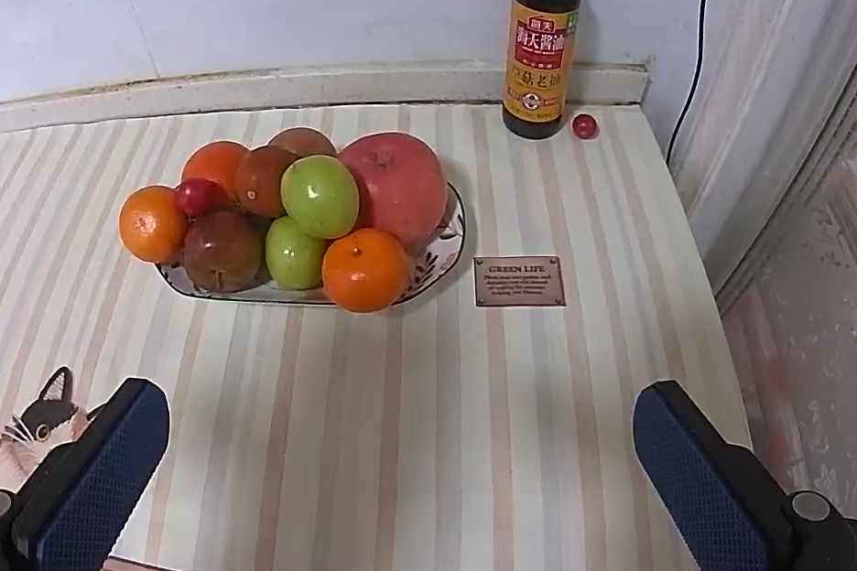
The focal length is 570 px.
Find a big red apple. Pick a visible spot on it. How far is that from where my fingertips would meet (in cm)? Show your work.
Where the fingertips would meet: at (402, 380), depth ≈ 12.9 cm
Big red apple: at (397, 187), depth ≈ 42.7 cm
Forward = object depth - fingertip depth = 42.7 - 12.9 = 29.8 cm
Right of the fingertips ≈ -0.1 cm
Down from the fingertips ≈ -6.4 cm
Total distance = √(forward² + right² + down²) = √(29.8² + (-0.1)² + (-6.4)²) = 30.5 cm
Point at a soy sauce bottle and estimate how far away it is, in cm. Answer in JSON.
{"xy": [541, 30], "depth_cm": 46.7}
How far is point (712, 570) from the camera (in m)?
0.071
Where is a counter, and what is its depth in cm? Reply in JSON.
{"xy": [365, 425], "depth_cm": 39.3}
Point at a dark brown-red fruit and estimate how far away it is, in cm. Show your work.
Location: (222, 251)
Opposite edges: (221, 210), (221, 291)
Apparent size = 291 - 210 = 81 px
Actual size ≈ 6.3 cm
Distance from the camera = focal length × actual size / apparent size = 570 × 6.3 / 81 = 44.3 cm
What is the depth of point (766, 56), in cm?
39.0
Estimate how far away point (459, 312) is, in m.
0.449
